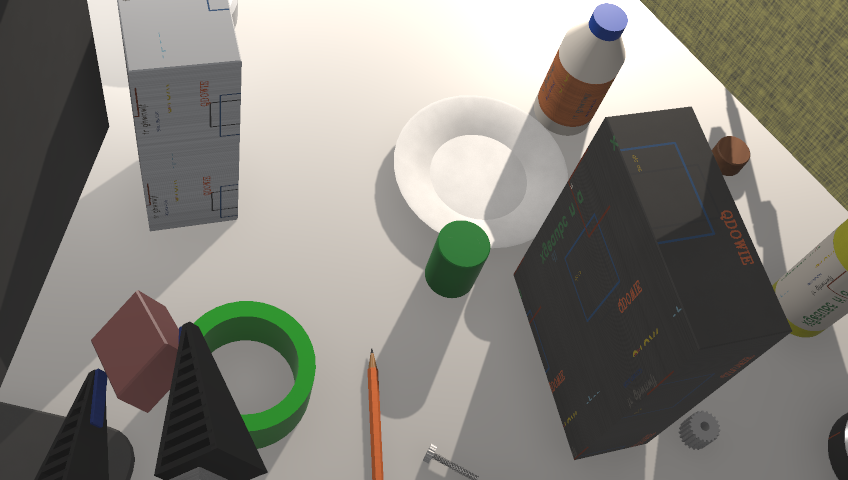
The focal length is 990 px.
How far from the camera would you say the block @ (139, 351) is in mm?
443 mm.
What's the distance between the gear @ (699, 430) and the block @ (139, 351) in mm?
502 mm.
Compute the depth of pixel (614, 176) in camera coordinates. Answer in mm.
647 mm.
